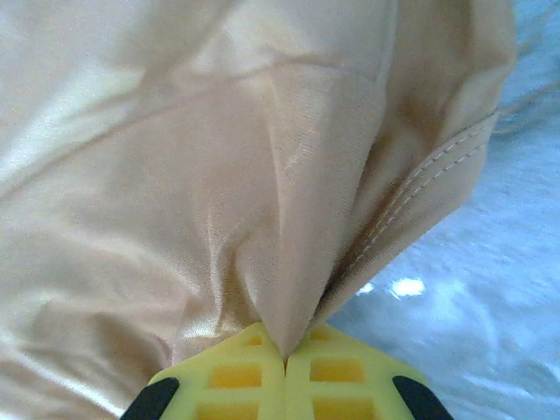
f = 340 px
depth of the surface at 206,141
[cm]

Roughly 10.8 cm

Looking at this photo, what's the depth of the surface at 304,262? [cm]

Roughly 8.8 cm

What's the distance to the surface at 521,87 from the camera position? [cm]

Roughly 9.8 cm

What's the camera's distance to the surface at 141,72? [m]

Roughly 0.102 m

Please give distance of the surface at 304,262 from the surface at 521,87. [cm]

Roughly 8.1 cm

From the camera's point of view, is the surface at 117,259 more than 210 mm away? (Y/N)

N

